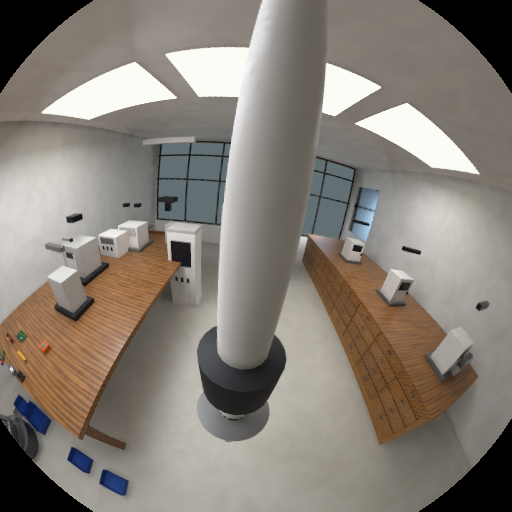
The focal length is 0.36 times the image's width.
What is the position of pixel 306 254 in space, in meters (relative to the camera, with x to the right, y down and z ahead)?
(1.404, -0.042, 4.949)

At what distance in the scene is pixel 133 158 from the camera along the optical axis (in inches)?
138.52

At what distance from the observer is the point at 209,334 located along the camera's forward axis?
0.352m

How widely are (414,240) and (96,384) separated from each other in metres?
4.895

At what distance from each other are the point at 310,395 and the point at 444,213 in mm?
3569

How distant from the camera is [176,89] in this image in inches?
51.75

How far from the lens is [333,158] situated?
14.475 feet

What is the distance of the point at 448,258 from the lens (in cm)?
180.8

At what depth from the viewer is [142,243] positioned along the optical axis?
276.0 cm

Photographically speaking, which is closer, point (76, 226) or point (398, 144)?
point (398, 144)

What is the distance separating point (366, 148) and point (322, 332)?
3.416 m

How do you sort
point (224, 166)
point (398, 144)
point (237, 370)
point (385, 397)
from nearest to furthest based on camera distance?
point (237, 370) < point (385, 397) < point (398, 144) < point (224, 166)

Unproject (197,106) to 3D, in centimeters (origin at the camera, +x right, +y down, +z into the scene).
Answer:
(-83.9, -214.5, 191.0)

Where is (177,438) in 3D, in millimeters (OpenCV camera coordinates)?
(-767, 1782, 1019)

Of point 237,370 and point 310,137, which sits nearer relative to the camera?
point 310,137

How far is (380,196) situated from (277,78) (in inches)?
200.90

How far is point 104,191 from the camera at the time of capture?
9.237 ft

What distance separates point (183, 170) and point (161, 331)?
178.08 inches

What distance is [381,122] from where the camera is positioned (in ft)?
4.384

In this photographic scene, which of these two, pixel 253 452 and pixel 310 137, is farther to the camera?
pixel 253 452

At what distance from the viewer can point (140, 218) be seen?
458.9 centimetres

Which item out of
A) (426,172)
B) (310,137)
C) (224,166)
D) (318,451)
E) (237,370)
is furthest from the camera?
(224,166)

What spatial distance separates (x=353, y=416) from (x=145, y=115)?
525.4cm
